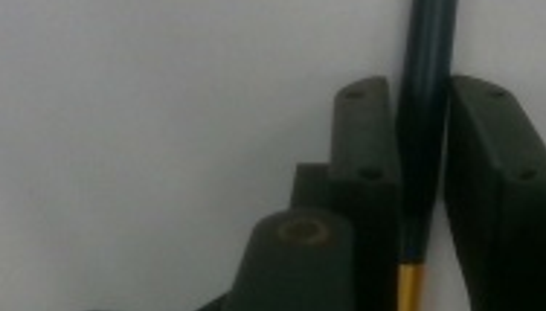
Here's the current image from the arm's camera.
Operator: Please tell me the depth of pixel <445, 187> as seen from the camera. Report lengths in mm. A rough figure will do. Reply in plain English.
Robot: I'd estimate 92 mm.
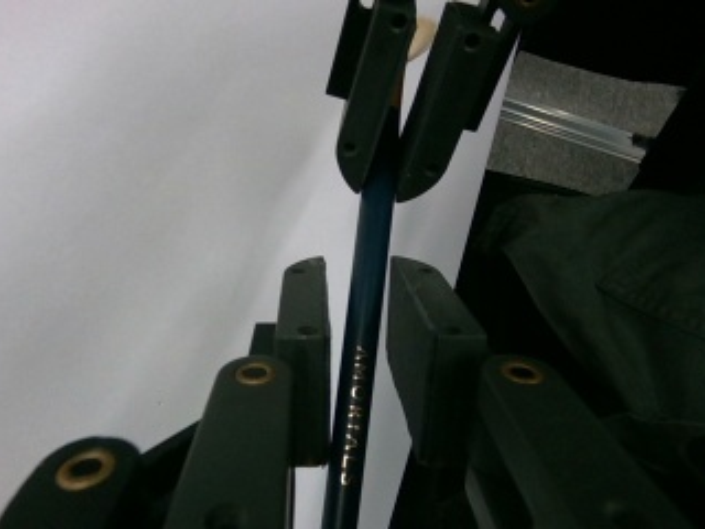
Operator: Please tell me the depth of the thin dark blue pen at <360, 364> as seen from the camera. Report lengths in mm. A rough figure will do. Reply in plain English.
Robot: I'd estimate 90 mm.
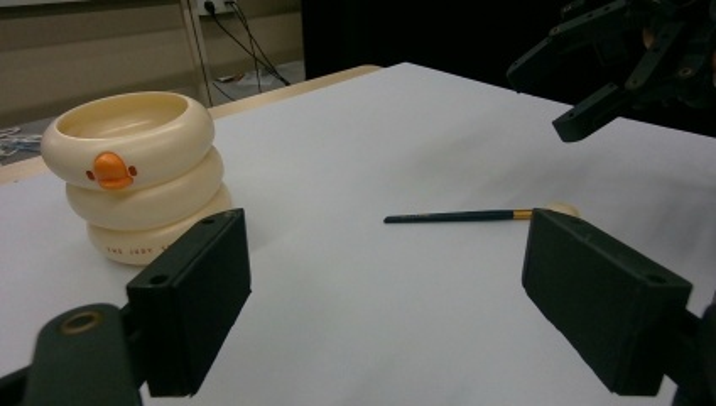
Operator: Please tell me the depth of pixel <553, 68> as seen from the camera. Report lengths in mm. A rough figure will do. Reply in plain English.
Robot: I'd estimate 296 mm.
